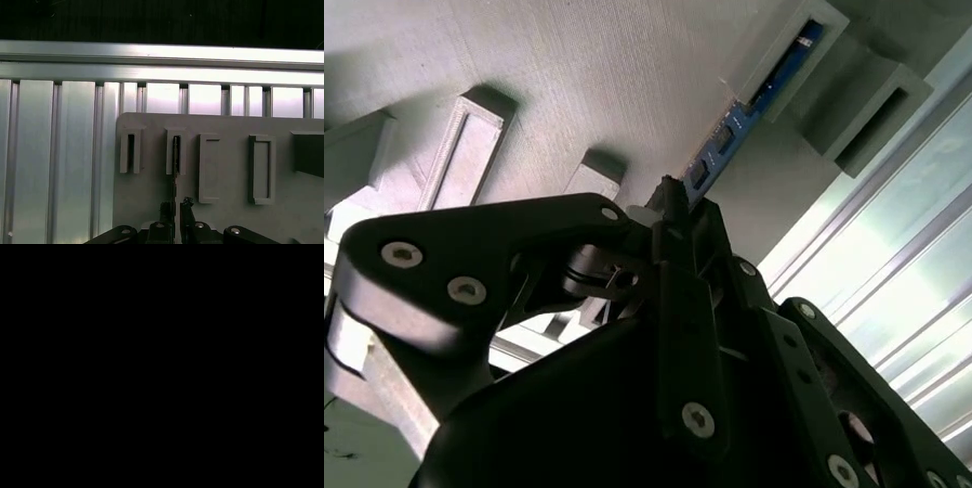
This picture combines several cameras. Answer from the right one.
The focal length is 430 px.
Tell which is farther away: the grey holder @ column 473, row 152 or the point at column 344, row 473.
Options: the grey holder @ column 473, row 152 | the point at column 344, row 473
the point at column 344, row 473
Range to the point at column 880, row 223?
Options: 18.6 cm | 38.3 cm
18.6 cm
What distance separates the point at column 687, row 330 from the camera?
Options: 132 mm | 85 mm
85 mm
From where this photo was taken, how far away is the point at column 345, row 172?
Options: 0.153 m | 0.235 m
0.153 m
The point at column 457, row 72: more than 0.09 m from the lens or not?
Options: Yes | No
Yes
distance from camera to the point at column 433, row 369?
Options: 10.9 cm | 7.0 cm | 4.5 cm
7.0 cm
